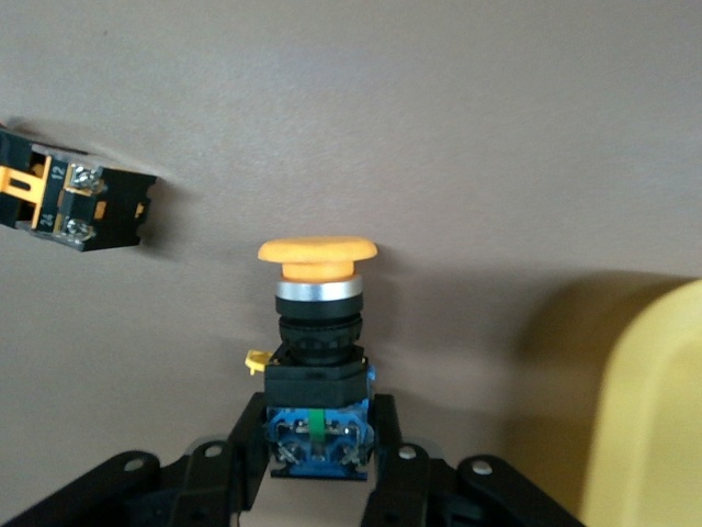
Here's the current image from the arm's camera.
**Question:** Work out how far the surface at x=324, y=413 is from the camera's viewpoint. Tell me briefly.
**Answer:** About 13.4 cm.

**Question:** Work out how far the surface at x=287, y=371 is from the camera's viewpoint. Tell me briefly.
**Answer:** About 13.4 cm.

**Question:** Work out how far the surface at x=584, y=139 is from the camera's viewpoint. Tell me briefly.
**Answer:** About 14.7 cm.

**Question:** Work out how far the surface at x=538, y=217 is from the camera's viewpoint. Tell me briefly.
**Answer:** About 15.2 cm.

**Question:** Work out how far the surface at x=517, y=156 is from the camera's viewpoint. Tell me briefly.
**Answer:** About 15.0 cm.

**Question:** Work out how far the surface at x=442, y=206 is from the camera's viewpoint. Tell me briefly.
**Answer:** About 15.5 cm.

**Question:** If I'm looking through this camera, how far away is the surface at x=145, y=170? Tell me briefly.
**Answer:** 16.5 cm.

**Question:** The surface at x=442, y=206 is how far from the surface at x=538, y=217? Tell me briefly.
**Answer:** Around 3.4 cm, point to point.

